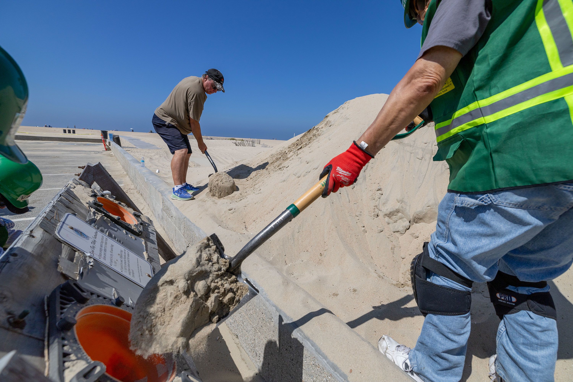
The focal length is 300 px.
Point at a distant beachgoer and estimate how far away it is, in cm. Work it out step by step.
Location: (184, 124)
Endpoints: (172, 198), (195, 77)
Size in the image = sqrt((195 - 172)**2 + (198 - 77)**2) = 123 px
Actual size ~ 122.5 cm
Depth = focal length * actual size / size in the image = 300 * 122.5 / 123 = 298.8 cm
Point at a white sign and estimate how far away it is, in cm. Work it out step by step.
Location: (103, 249)
Endpoints: (60, 221), (149, 278)
Size in the image = sqrt((149 - 60)**2 + (278 - 221)**2) = 106 px
Actual size ~ 46.6 cm
Depth = focal length * actual size / size in the image = 300 * 46.6 / 106 = 131.9 cm
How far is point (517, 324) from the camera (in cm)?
99.7
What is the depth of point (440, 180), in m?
2.008
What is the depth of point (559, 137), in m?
0.762
